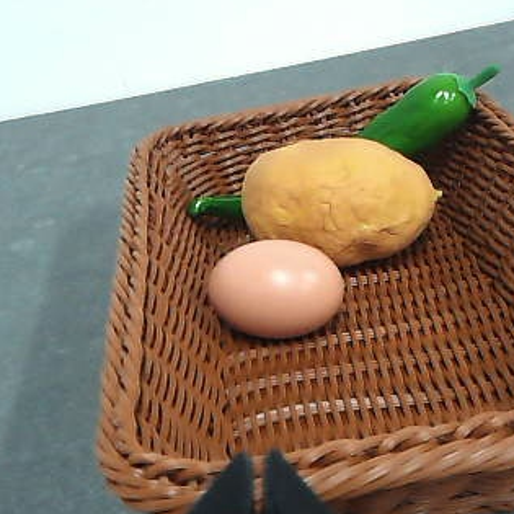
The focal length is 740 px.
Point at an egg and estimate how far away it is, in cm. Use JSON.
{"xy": [270, 288], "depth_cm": 31.1}
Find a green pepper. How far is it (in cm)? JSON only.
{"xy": [439, 103], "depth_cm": 38.4}
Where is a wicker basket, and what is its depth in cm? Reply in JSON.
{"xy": [498, 364], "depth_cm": 30.0}
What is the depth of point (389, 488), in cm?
20.1
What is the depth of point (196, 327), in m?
0.33
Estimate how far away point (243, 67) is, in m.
0.71
